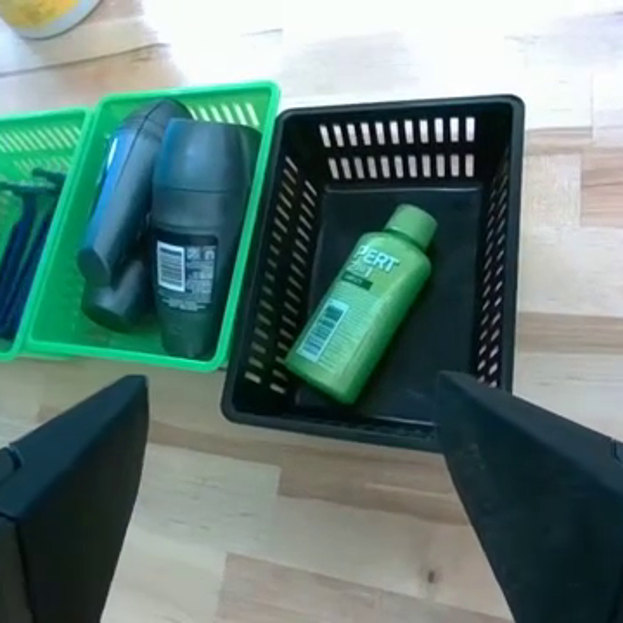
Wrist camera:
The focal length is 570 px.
Quick check: width of the green bottle in cm? Write numbers in words. Answer: Four centimetres.
Is the black basket small enough across to fit a 17 centimetres opening? True or false? Answer: True.
how big is the green bottle lengthwise
(Unit: cm) Write numbers in words. Answer: Ten centimetres.
If you measured straight from the black basket near column 371, row 156 to the green bottle near column 352, row 326 with a ruler, what would you get in cm? Write numbers in words. Answer: Nine centimetres.
